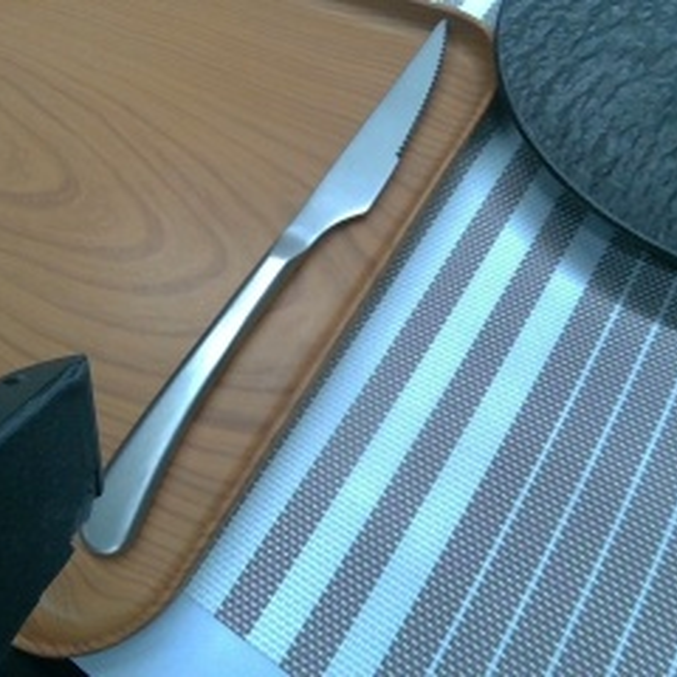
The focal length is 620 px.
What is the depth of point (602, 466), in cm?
18.0
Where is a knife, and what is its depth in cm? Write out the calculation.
Position in the image: (345, 193)
Edge pixels: (88, 543), (442, 54)
Apparent size = sqrt((442 - 88)^2 + (543 - 54)^2) = 604 px
True size ≈ 21.7 cm
Depth = focal length * true size / apparent size = 620 * 21.7 / 604 = 22.3 cm
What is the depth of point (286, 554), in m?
0.177
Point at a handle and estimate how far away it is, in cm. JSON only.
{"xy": [142, 458], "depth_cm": 18.6}
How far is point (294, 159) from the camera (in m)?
0.237
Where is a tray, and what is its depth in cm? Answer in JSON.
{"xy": [35, 165], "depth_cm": 24.6}
